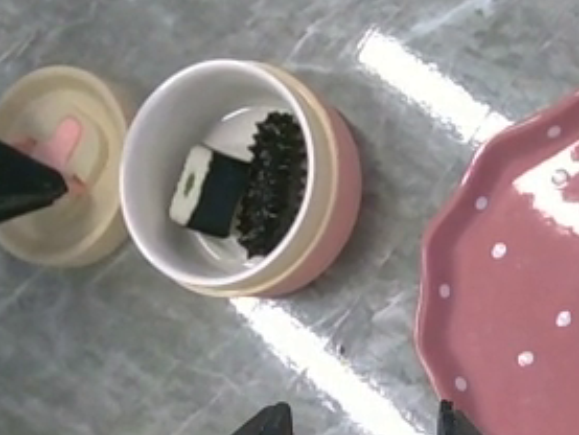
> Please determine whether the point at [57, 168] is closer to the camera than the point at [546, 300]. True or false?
False
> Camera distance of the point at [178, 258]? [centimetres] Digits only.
42.0
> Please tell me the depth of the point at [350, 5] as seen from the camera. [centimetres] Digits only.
44.8
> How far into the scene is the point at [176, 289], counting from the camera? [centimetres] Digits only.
47.6
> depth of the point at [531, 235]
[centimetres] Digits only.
37.6
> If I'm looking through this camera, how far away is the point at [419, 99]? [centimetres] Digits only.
42.3
